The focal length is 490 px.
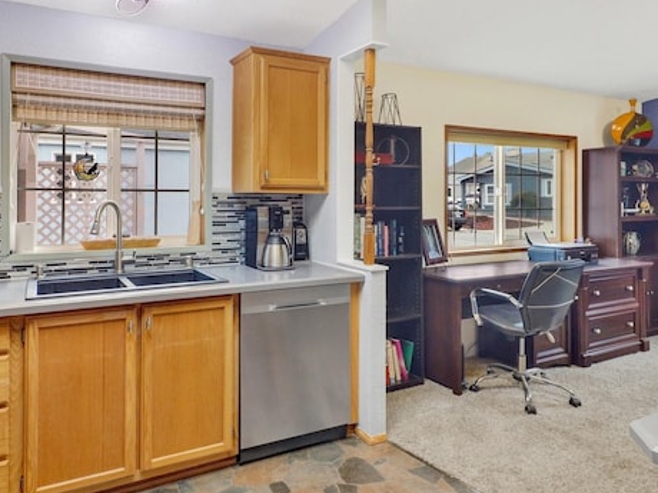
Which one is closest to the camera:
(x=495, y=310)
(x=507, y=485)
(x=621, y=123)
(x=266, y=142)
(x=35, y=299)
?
(x=35, y=299)

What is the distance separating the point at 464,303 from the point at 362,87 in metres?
1.85

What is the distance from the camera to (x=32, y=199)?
100 inches

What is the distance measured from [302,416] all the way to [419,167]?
1950 mm

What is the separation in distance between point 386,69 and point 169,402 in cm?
288

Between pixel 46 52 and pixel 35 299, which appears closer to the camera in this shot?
pixel 35 299

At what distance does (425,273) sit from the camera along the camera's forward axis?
3.70 metres

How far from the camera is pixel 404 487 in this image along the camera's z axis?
7.44 feet

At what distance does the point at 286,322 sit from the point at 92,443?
3.40ft

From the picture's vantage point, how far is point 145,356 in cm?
210

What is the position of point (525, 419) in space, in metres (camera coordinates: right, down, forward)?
(1.18, 1.05, 3.07)

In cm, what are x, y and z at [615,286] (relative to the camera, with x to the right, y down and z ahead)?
(241, 34, 439)

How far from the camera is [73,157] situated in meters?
2.67

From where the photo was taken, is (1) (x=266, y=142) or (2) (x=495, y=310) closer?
(1) (x=266, y=142)

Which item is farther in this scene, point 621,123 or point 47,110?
point 621,123

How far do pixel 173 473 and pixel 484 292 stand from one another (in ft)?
7.95

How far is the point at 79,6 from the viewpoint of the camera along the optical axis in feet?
8.07

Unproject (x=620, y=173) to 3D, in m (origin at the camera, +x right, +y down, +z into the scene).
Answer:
(2.70, -0.68, 4.89)

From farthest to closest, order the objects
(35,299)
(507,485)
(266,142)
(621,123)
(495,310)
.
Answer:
(621,123), (495,310), (266,142), (507,485), (35,299)

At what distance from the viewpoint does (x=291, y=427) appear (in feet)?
8.22

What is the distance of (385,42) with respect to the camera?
2676 millimetres

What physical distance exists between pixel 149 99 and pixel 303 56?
932 millimetres

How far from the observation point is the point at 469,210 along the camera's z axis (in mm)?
4496
